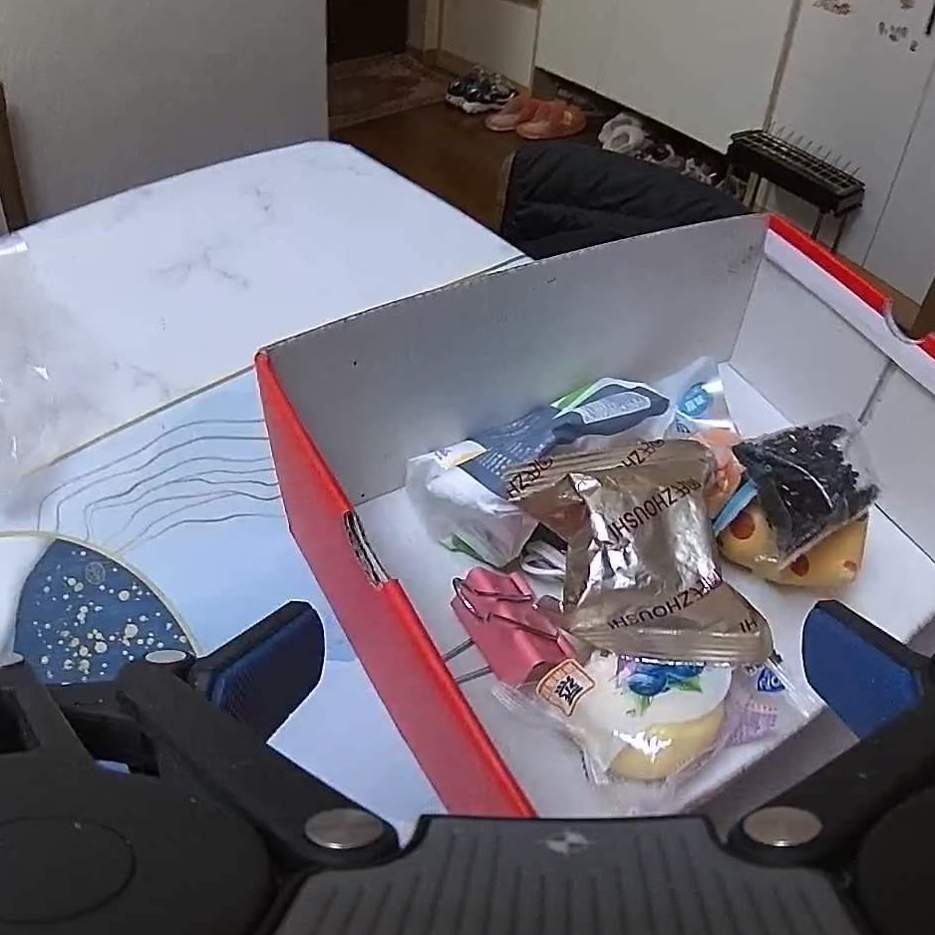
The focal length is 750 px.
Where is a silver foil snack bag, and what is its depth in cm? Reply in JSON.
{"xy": [647, 591], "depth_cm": 25.8}
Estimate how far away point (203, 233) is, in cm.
51.2
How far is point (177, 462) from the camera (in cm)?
35.7
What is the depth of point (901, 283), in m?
1.836
